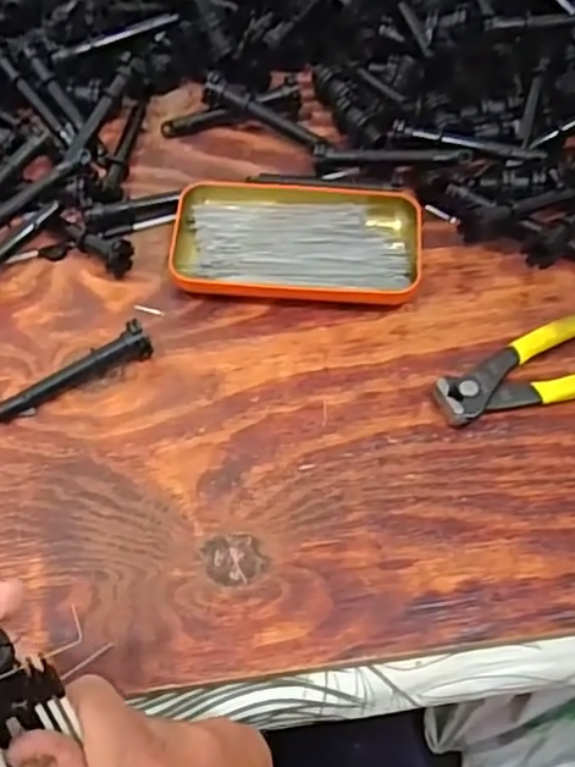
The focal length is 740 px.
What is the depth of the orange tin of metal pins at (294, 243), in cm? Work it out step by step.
Endpoints: (171, 235), (421, 249)
True size ≈ 14.7 cm
Apparent size = √((421 - 171)² + (249 - 235)²) = 250 px
Depth = focal length · true size / apparent size = 740 · 14.7 / 250 = 43.5 cm
